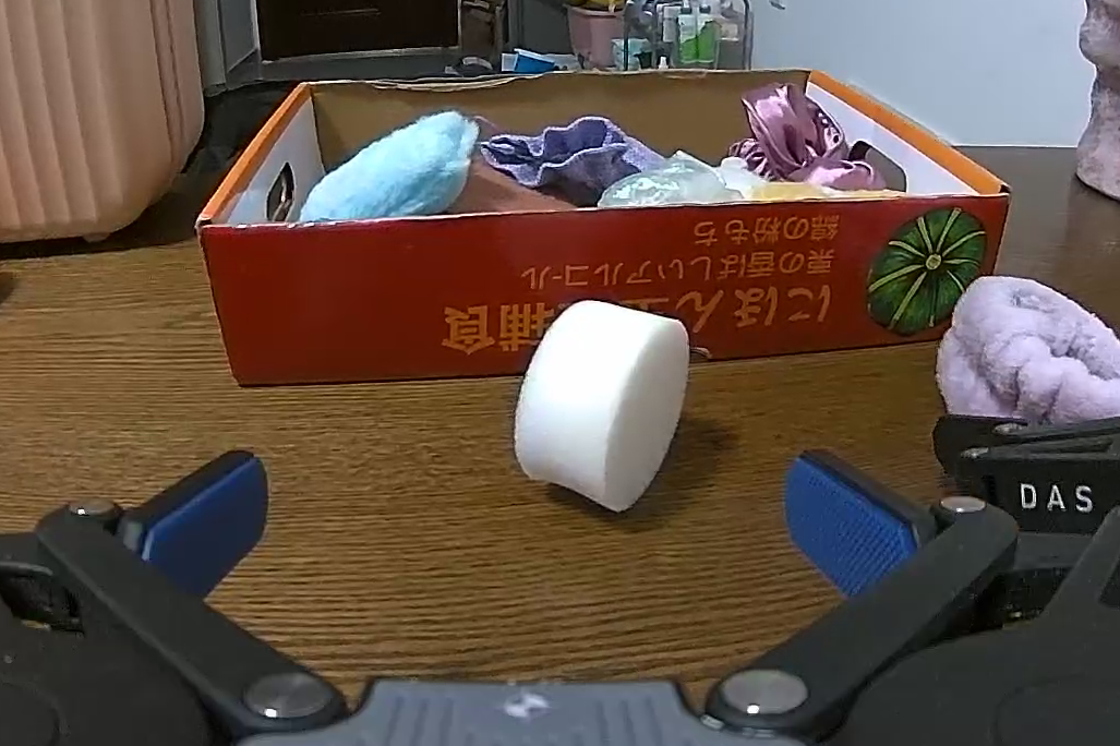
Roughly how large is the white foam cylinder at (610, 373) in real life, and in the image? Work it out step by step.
Real size ≈ 5.8 cm
Edge pixels: (568, 490), (634, 308)
Size in pixels = √((634 − 568)² + (490 − 308)²) = 194 px
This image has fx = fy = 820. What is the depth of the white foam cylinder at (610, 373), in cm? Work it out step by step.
Distance = focal length × real size / size in pixels = 820 × 5.8 / 194 = 24.5 cm
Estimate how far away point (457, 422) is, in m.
0.30
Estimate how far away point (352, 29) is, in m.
4.70
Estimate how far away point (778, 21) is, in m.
1.81
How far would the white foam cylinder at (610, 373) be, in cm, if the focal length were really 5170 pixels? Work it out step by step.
Distance = focal length × real size / size in pixels = 5170 × 5.8 / 194 = 154.6 cm
